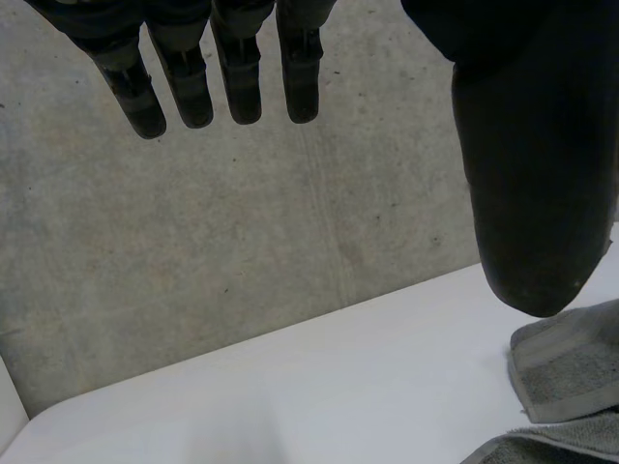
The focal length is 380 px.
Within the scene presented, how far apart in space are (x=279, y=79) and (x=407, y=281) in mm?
455

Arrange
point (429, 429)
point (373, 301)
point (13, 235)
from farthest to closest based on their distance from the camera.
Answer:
point (373, 301) > point (13, 235) > point (429, 429)

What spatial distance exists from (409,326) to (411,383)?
0.503 ft

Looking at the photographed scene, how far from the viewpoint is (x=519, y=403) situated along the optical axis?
0.38 metres

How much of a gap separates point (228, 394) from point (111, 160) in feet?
1.33

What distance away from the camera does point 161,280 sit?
2.123 ft

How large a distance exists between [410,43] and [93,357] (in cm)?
79.0

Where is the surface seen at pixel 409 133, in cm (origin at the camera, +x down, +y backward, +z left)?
(-19.4, -72.4, -18.9)

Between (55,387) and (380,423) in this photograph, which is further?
(55,387)

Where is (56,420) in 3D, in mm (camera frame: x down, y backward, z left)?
(282, -570, 385)

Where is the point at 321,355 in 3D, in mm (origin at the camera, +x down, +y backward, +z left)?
(182, -575, -17)

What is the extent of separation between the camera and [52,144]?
0.58m

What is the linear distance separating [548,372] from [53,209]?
27.63 inches

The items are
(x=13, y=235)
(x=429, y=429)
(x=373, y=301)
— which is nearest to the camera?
(x=429, y=429)

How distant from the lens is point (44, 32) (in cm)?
55.9

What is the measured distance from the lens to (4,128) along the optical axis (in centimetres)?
56.1

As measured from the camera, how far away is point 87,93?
1.907 feet

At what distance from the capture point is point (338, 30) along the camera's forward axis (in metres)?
0.66

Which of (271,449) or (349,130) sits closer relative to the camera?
(271,449)

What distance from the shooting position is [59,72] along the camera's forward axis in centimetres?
56.9

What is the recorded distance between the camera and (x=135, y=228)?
2.053 feet

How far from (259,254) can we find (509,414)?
0.45m
